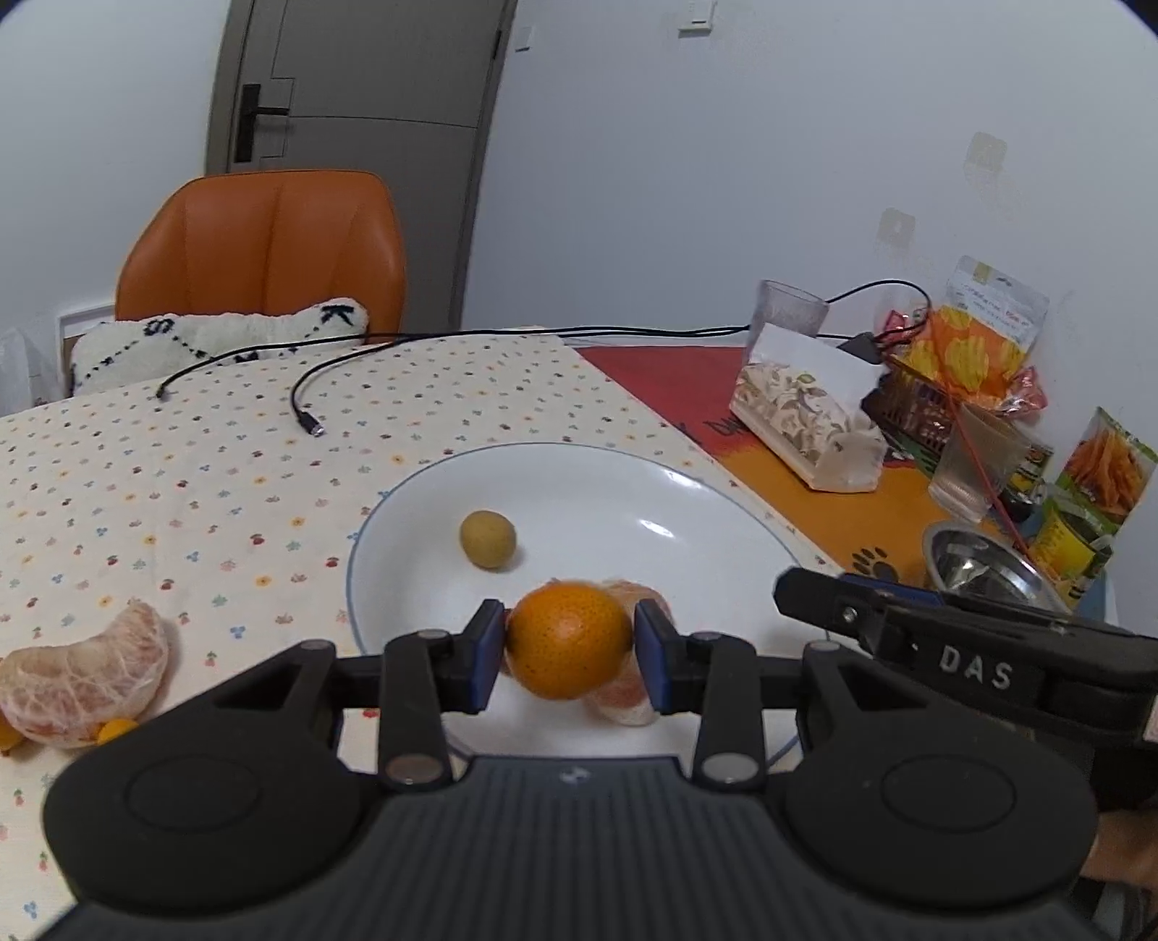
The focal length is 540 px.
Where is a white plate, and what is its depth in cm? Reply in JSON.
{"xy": [688, 500], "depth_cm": 29.1}
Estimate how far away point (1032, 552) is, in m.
0.323
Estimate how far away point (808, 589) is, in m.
0.159
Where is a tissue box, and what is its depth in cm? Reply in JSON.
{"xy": [811, 420], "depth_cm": 40.0}
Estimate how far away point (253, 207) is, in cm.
64.1
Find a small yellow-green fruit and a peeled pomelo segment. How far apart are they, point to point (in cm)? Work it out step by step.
Small yellow-green fruit: pixel (489, 540), depth ~ 24.3 cm
Peeled pomelo segment: pixel (627, 699), depth ~ 18.9 cm
Difference across the image ~ 8.0 cm
Depth difference = 24.3 - 18.9 = 5.4 cm
Straight-line distance = sqrt(difference across the image**2 + depth difference**2) = sqrt(8.0**2 + 5.4**2) = 9.7 cm
